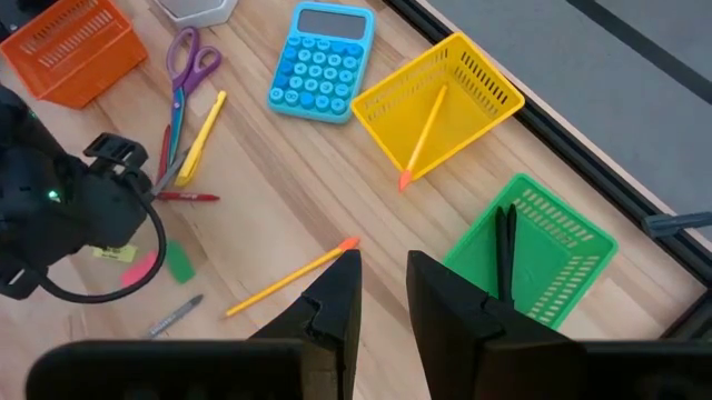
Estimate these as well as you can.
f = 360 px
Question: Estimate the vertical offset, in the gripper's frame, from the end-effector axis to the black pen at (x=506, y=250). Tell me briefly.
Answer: Shift 4.9 inches down.

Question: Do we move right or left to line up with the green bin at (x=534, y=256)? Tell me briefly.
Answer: I'd say right.

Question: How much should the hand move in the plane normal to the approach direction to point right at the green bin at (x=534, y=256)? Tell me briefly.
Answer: The gripper should go 7.4 inches right and 5.3 inches down.

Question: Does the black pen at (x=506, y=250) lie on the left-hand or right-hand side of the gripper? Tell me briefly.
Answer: Looks like right.

